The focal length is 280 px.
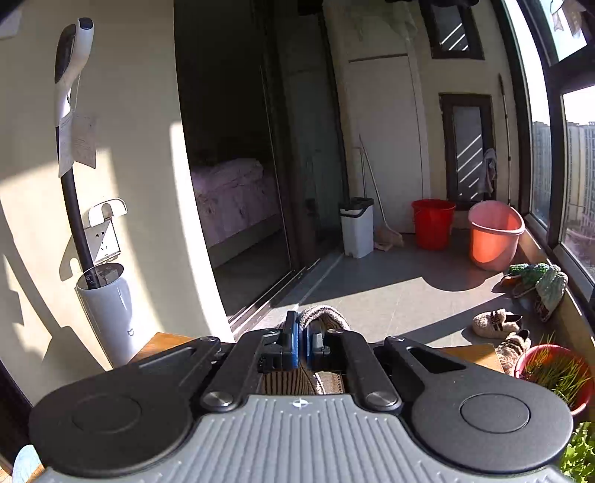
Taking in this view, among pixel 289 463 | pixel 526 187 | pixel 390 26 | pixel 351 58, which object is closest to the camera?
pixel 289 463

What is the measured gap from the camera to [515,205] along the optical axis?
5.494ft

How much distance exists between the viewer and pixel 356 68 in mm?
1836

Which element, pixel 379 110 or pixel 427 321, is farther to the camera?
pixel 379 110

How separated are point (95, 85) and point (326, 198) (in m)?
1.839

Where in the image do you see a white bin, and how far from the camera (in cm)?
[356, 226], 181.5 cm

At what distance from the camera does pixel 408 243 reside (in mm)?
2005

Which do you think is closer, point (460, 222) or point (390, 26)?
point (390, 26)

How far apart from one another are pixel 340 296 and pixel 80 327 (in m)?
1.259

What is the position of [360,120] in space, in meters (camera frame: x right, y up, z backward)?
(0.475, 1.044, -1.991)

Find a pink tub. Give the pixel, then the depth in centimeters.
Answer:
(492, 233), 134.4 centimeters

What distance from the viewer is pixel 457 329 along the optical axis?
108.1 cm

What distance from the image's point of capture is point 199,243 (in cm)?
88.3

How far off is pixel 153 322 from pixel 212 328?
25.7cm

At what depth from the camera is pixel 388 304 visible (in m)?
1.374

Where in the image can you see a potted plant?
(554, 375)

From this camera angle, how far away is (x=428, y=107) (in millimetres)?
1755

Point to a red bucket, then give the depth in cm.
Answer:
(433, 222), 177.2 cm

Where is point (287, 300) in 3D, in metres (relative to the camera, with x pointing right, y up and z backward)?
(-0.072, -0.262, -1.498)

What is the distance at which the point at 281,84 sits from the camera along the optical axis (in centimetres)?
131.7

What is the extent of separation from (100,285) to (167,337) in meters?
0.163
